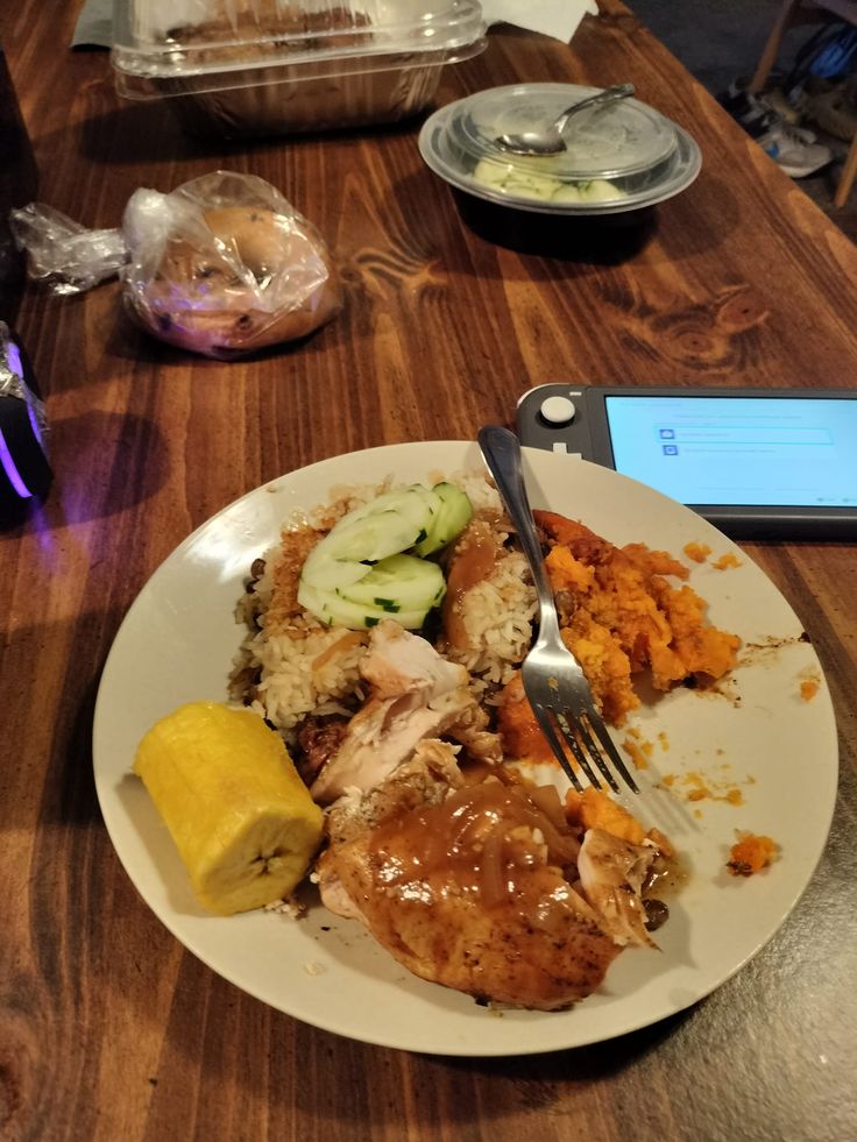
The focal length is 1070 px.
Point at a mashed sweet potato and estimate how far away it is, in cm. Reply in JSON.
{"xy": [617, 628], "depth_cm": 42.3}
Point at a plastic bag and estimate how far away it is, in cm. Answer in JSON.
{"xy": [197, 262], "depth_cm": 56.5}
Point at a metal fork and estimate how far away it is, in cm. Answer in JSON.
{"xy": [549, 652], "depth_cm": 41.8}
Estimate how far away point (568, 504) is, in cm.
46.6
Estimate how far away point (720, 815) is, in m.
0.37
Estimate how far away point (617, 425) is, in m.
0.51
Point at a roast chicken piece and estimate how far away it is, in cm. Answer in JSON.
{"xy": [471, 887], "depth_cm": 33.4}
